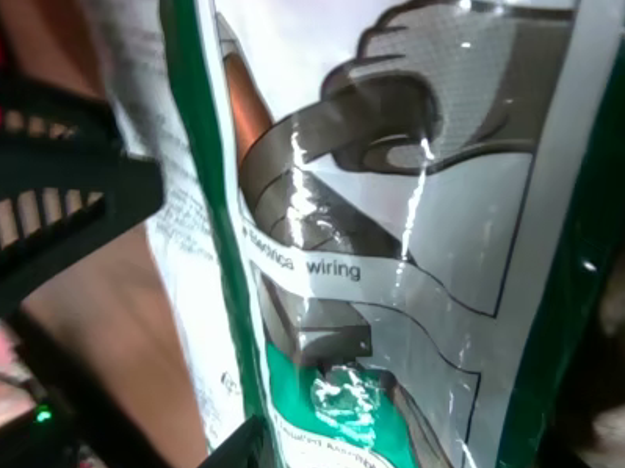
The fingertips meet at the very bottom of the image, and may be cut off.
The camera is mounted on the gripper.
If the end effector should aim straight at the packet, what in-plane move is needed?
0.2 inches to the right and 2.4 inches up
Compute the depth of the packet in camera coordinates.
2.5 inches
